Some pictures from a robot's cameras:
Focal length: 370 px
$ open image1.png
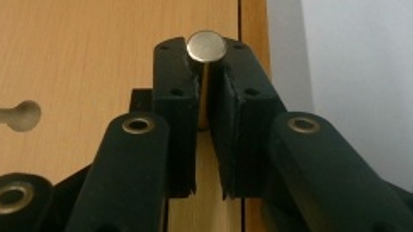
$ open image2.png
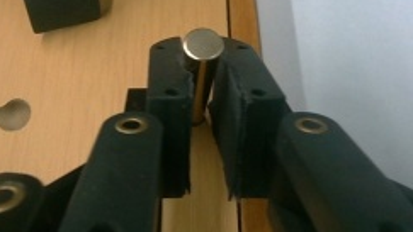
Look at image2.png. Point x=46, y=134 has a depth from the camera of 11 centimetres.
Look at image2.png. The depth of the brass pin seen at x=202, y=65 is 9 centimetres.
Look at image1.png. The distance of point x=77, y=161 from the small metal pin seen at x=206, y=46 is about 5 centimetres.
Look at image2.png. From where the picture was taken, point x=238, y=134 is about 8 centimetres away.
